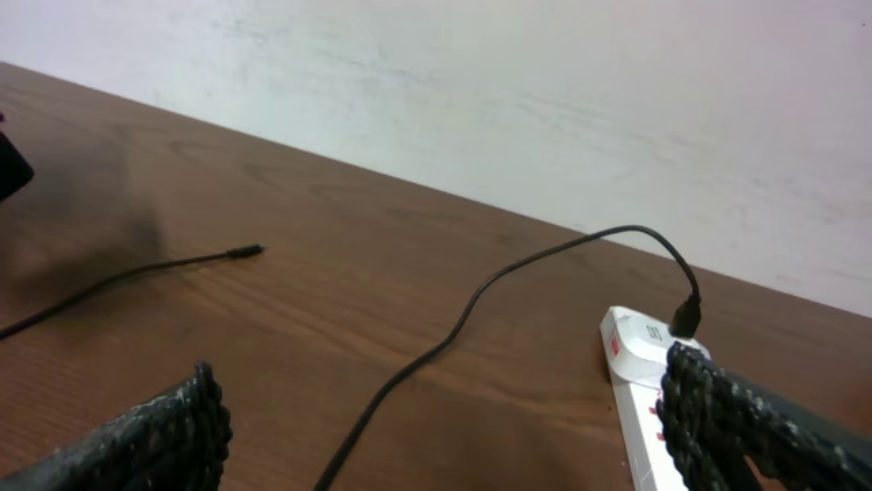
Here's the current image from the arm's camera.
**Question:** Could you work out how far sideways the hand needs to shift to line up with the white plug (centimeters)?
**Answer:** Right 14.9 centimetres

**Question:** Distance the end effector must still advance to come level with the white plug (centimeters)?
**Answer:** Approximately 19.4 centimetres

